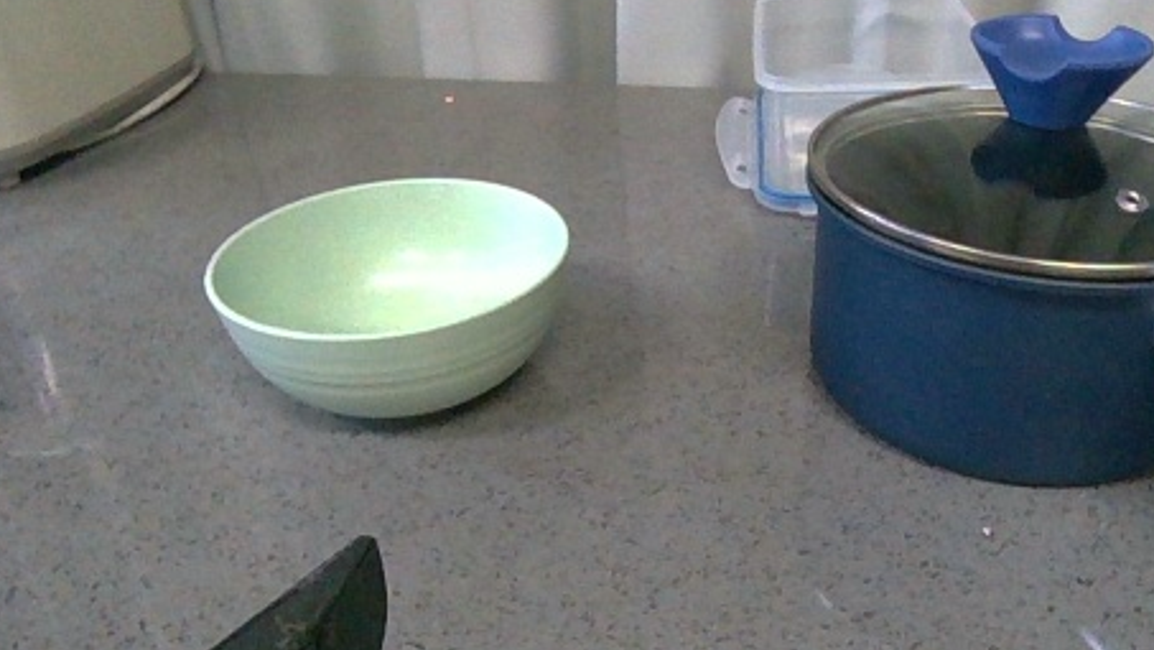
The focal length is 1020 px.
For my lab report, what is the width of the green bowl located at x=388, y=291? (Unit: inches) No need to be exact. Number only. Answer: 5
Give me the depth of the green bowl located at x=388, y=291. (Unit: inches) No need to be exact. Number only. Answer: 17
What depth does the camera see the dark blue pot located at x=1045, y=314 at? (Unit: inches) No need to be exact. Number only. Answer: 12
